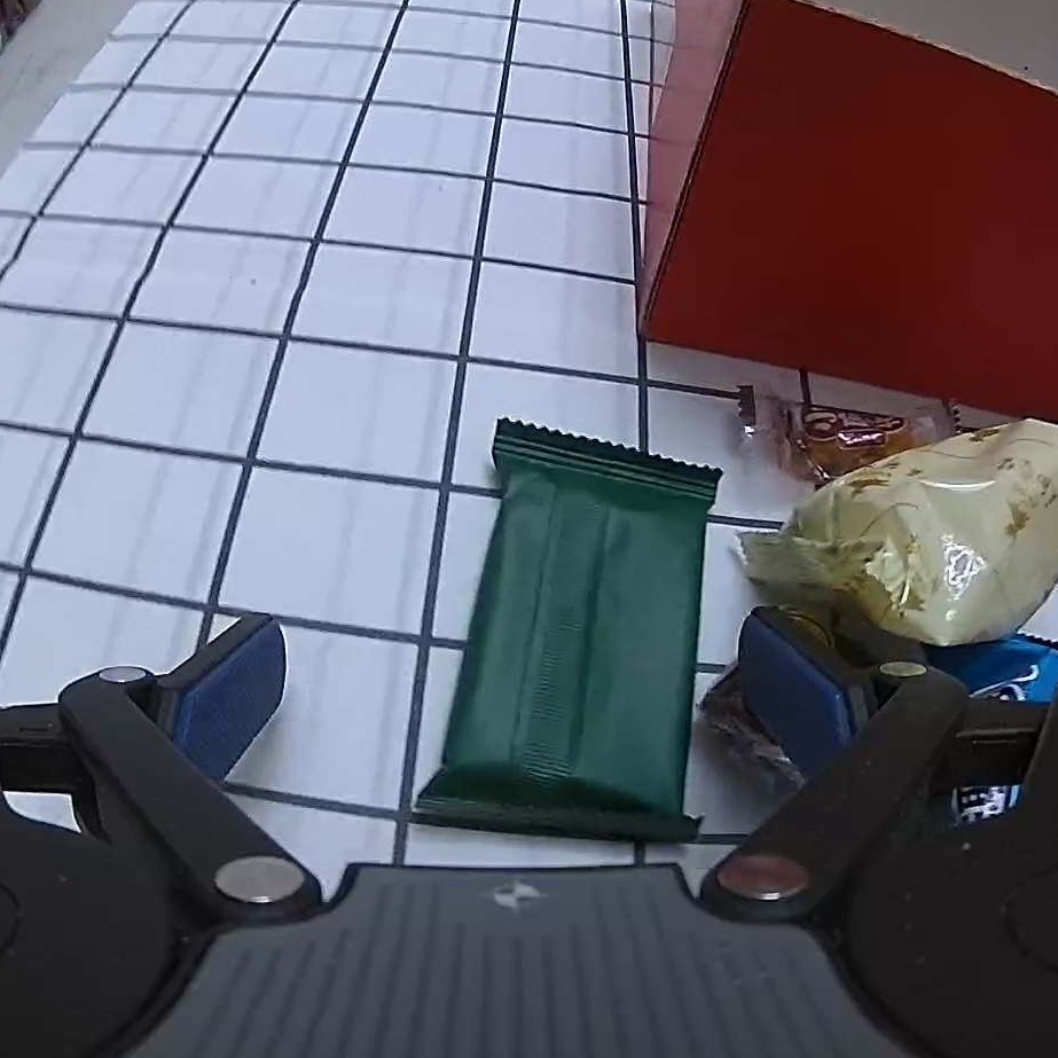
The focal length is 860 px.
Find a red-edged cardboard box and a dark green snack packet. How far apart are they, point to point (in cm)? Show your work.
Red-edged cardboard box: at (945, 125), depth ≈ 15.9 cm
Dark green snack packet: at (569, 730), depth ≈ 15.9 cm
Gap in the image plane ≈ 14.8 cm
Depth gap = 15.9 - 15.9 = 0.0 cm
Distance = sqrt(gap in the image plane^2 + depth gap^2) = sqrt(14.8^2 + 0.0^2) = 14.8 cm
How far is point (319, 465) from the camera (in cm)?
20.2
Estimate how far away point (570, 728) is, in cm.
15.9
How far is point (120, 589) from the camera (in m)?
0.177
